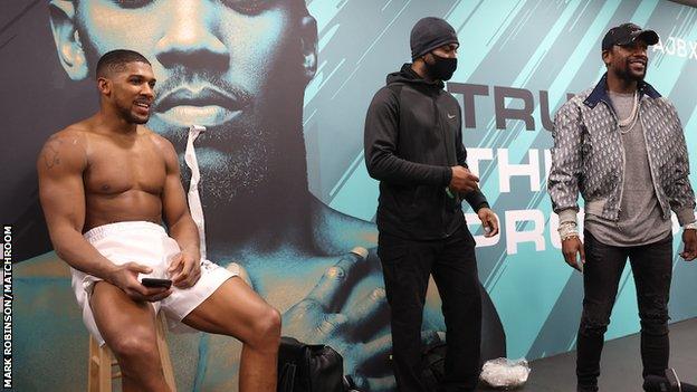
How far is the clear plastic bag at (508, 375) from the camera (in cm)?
290.2
